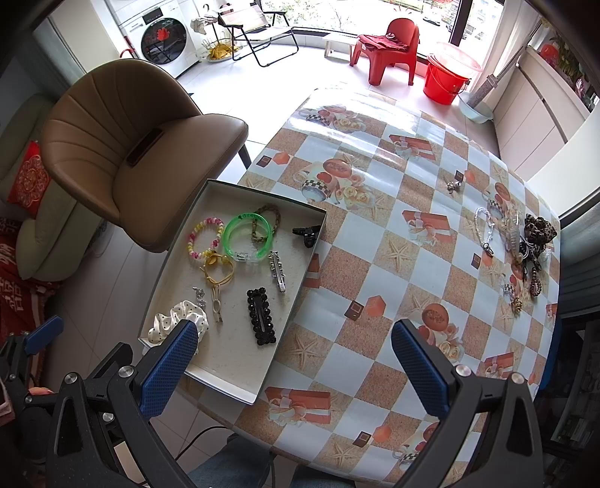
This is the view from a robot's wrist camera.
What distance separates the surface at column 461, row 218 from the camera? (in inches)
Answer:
about 13.6 inches
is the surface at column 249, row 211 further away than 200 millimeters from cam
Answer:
yes
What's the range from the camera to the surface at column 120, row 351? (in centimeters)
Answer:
about 12.0 centimeters
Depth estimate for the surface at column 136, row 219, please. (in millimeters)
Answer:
about 542 millimeters
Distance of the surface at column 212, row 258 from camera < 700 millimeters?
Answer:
yes
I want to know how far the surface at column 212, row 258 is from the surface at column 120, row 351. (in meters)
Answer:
about 0.233 meters
